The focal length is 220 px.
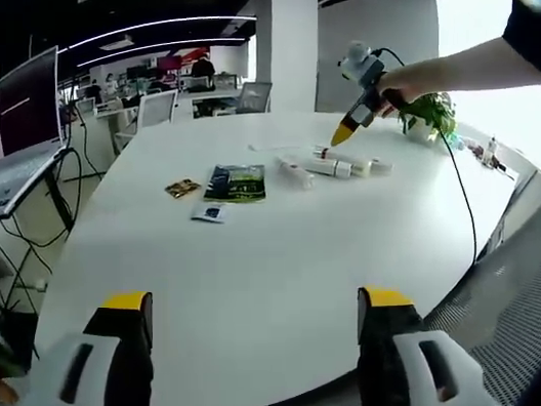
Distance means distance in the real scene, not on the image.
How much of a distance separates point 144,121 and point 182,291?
168.8cm

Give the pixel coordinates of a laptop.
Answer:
[0, 177]

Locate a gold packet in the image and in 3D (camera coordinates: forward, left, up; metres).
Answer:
[182,189], at (0.424, 0.182, 0.028)

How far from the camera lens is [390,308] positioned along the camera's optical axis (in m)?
0.08

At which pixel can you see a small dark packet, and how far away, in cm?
[209,213], 35.7 cm

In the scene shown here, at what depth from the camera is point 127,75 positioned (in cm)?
342.7

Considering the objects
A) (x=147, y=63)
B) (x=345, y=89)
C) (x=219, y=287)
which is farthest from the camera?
(x=147, y=63)

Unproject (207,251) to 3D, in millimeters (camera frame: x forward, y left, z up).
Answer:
(286, 86, -68)

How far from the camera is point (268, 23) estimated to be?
221.2cm

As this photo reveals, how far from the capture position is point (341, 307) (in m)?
0.22

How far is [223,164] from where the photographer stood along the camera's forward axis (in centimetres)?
53.1

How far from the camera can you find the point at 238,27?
423.2 centimetres

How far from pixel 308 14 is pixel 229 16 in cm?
263.3

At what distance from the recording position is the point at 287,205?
0.39m

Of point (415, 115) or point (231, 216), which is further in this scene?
point (415, 115)

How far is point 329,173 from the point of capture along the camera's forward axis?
0.49 m

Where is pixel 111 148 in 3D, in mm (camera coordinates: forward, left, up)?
(2016, 1899, 639)

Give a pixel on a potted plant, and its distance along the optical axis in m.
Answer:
(431, 116), 0.761 m

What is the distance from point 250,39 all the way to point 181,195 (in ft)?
19.42

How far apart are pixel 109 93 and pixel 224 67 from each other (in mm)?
2953

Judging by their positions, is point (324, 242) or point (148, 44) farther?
point (148, 44)

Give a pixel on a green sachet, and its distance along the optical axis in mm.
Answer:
(235, 184), 444 mm

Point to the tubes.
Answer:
[334, 165]
